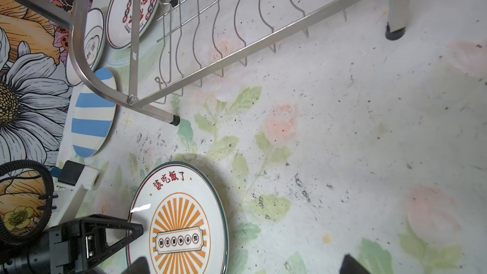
Question: hmm, the pale plate at (176, 204)... left of my hand or right?
Answer: left

Question: In the approach direction, what's the distance between the fingertips and the pale plate at (176, 204)? Answer in inches. A rough figure will do.
Answer: 7 inches

